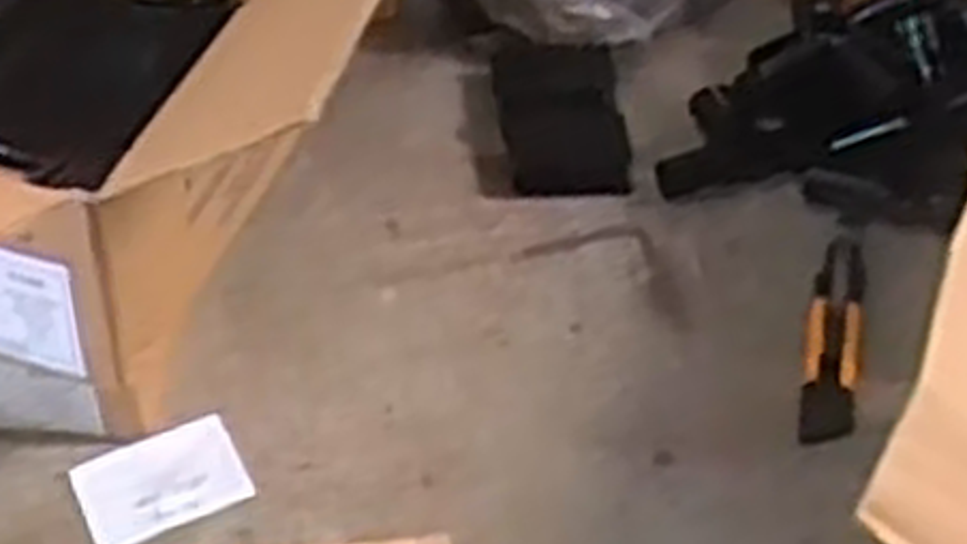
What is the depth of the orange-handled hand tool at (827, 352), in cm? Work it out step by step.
Edge pixels: (842, 234), (826, 442)
Actual size across the view ≈ 12.6 cm
Size in pixels = √((842 - 826)² + (442 - 234)²) = 209 px
Focal length ≈ 1700 px
Depth = focal length × actual size / size in pixels = 1700 × 12.6 / 209 = 102.5 cm
